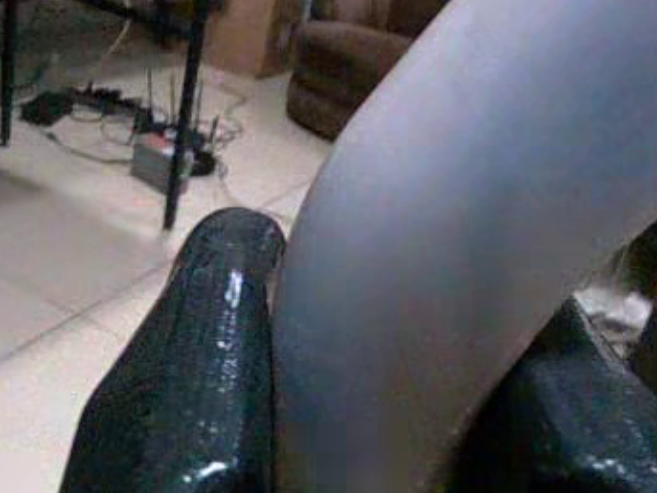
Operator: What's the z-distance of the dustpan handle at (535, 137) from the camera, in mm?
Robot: The dustpan handle at (535, 137) sits about 58 mm away.
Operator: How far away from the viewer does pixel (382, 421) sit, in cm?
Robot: Approximately 6.7 cm.
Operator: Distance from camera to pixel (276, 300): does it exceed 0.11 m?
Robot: No
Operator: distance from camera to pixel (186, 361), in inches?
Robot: It's about 2.4 in away.
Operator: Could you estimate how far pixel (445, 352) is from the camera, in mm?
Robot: I'd say 64 mm.
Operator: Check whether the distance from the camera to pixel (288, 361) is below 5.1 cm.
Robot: No
